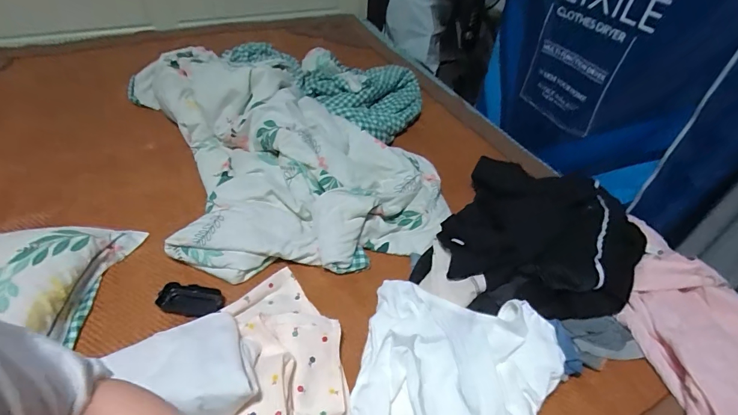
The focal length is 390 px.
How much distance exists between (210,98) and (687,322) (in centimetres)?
115.2

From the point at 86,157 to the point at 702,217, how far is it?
1718 mm

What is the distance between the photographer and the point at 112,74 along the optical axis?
1.256m

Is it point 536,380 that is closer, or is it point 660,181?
point 536,380

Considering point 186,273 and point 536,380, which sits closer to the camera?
point 536,380

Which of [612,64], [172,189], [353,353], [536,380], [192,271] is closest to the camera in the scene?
[536,380]

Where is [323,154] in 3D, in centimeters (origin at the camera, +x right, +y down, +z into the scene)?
(-10.6, -12.1, 89.0)

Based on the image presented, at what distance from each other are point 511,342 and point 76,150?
1.166 m

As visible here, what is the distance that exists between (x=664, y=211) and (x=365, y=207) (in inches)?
37.15

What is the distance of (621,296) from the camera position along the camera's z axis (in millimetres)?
716

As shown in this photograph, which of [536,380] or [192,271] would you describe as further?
[192,271]

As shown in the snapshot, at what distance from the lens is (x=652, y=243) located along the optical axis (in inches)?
29.66

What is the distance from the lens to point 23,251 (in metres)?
0.664

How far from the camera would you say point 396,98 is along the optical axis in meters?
1.230

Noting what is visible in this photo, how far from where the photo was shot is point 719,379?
584 mm

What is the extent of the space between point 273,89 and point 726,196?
1.266m

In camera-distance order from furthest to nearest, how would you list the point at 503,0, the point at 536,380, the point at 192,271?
1. the point at 503,0
2. the point at 192,271
3. the point at 536,380

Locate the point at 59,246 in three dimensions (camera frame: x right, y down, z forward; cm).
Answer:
(-55.0, 6.9, 68.9)

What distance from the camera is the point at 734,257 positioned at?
1154mm

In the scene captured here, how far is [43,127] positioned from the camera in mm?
1095

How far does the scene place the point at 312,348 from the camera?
619mm

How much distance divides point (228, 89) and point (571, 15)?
1.019 metres

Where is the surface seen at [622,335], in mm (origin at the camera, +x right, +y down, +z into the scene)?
(444, 225, 679)
